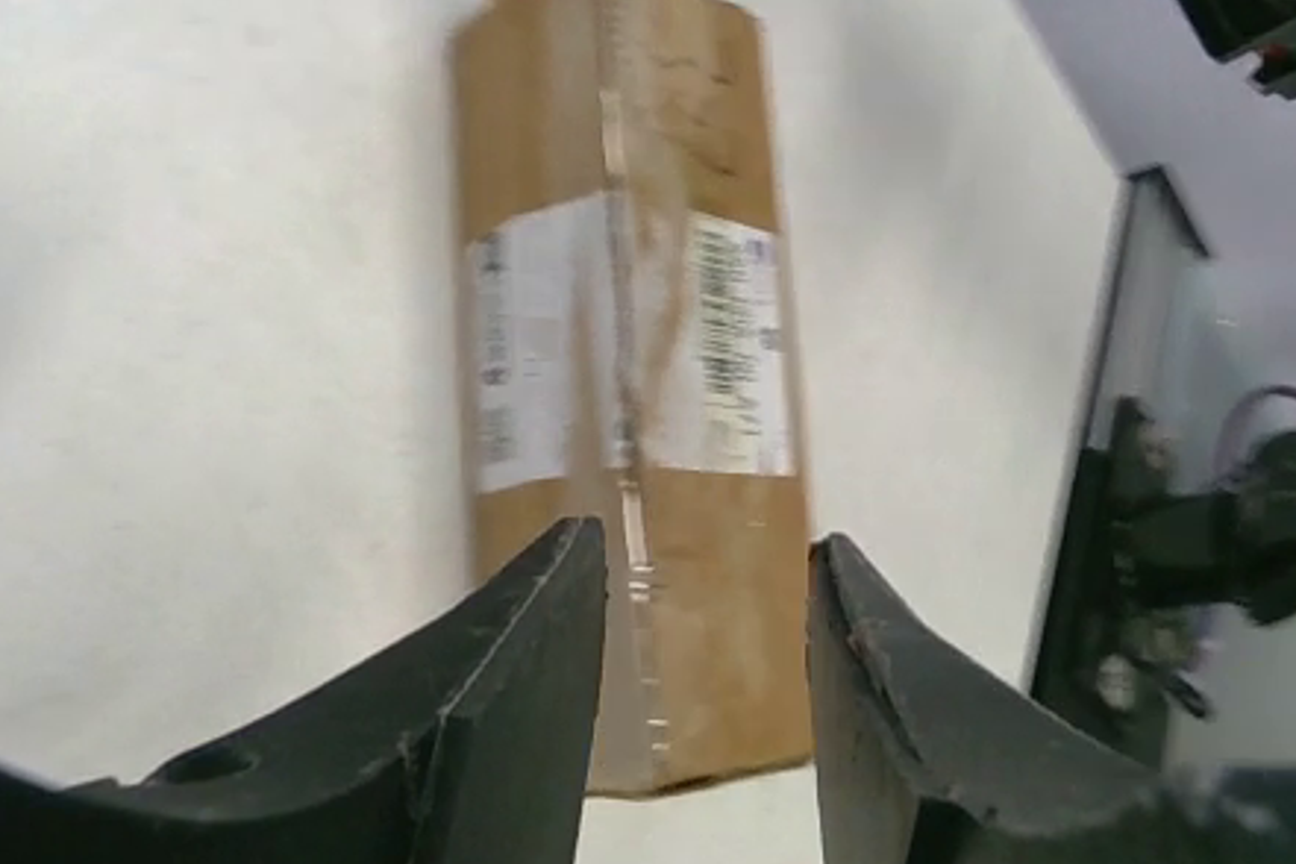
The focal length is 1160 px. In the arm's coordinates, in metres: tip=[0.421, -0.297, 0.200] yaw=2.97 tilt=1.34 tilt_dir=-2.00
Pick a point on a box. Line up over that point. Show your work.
Box: at (633, 357)
Where the gripper would land: (148, 666)
Error right in the image ~ 0.081 m
Error up in the image ~ 0.084 m
Image right, in the arm's axes = (cos(yaw), sin(yaw)) = (cos(2.97), sin(2.97)) = (-0.985, 0.171)
Image up, in the arm's axes = (-sin(yaw), cos(yaw)) = (-0.171, -0.985)
Move = error right * image right + error up * image up = 0.081 * (-0.985, 0.171) + 0.084 * (-0.171, -0.985) = (-0.094, -0.069) m
Target = tip + move = (0.421, -0.297) + (-0.094, -0.069) = (0.327, -0.366) m
Length of the move = sqrt((-0.094)**2 + (-0.069)**2) = 0.117 m
Lined up already (within 0.02 m)? 0.117 >= 0.02, so no
